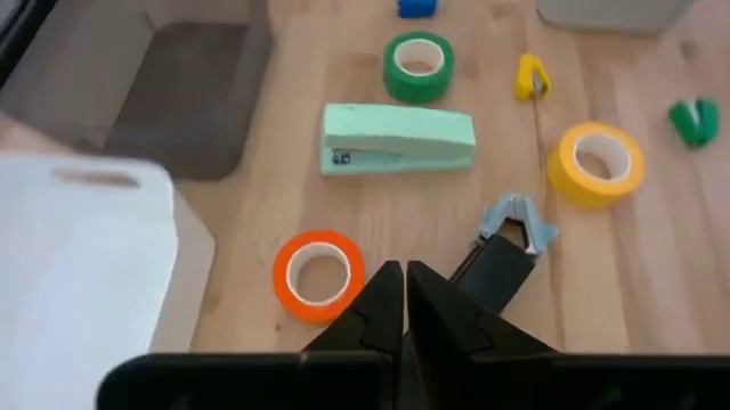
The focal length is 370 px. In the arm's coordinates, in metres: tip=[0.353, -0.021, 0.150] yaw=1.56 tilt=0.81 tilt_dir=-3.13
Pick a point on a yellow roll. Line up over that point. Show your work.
Yellow roll: pixel (594, 138)
Going straight down, the gripper lands at: (388, 339)
Error right in the image ≈ 0.159 m
Error up in the image ≈ 0.141 m
Image right, in the arm's axes = (cos(yaw), sin(yaw)) = (cos(1.56), sin(1.56)) = (0.011, 1.000)
Image up, in the arm's axes = (-sin(yaw), cos(yaw)) = (-1.000, 0.011)
Move = error right × image right + error up × image up = 0.159 × (0.011, 1.000) + 0.141 × (-1.000, 0.011) = (-0.139, 0.161) m
Goal = tip + move = (0.353, -0.021) + (-0.139, 0.161) = (0.214, 0.140) m
Length of the move = √((-0.139)² + 0.161²) = 0.213 m
Already lined up (within 0.02 m)? 0.213 ≥ 0.02, so no
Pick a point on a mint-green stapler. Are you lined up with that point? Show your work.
Mint-green stapler: pixel (381, 138)
Going straight down, the gripper lands at: (388, 339)
Error right in the image ≈ -0.003 m
Error up in the image ≈ 0.127 m
Image right, in the arm's axes = (cos(yaw), sin(yaw)) = (cos(1.56), sin(1.56)) = (0.011, 1.000)
Image up, in the arm's axes = (-sin(yaw), cos(yaw)) = (-1.000, 0.011)
Move = error right × image right + error up × image up = -0.003 × (0.011, 1.000) + 0.127 × (-1.000, 0.011) = (-0.127, -0.002) m
Goal = tip + move = (0.353, -0.021) + (-0.127, -0.002) = (0.226, -0.023) m
Length of the move = √((-0.127)² + (-0.002)²) = 0.127 m
Lined up (within 0.02 m)? 0.127 ≥ 0.02, so no
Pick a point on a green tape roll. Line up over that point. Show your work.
Green tape roll: pixel (419, 52)
Going straight down, the gripper lands at: (388, 339)
Error right in the image ≈ 0.031 m
Error up in the image ≈ 0.234 m
Image right, in the arm's axes = (cos(yaw), sin(yaw)) = (cos(1.56), sin(1.56)) = (0.011, 1.000)
Image up, in the arm's axes = (-sin(yaw), cos(yaw)) = (-1.000, 0.011)
Move = error right × image right + error up × image up = 0.031 × (0.011, 1.000) + 0.234 × (-1.000, 0.011) = (-0.234, 0.034) m
Goal = tip + move = (0.353, -0.021) + (-0.234, 0.034) = (0.119, 0.013) m
Length of the move = √((-0.234)² + 0.034²) = 0.236 m
Already lined up (within 0.02 m)? 0.236 ≥ 0.02, so no
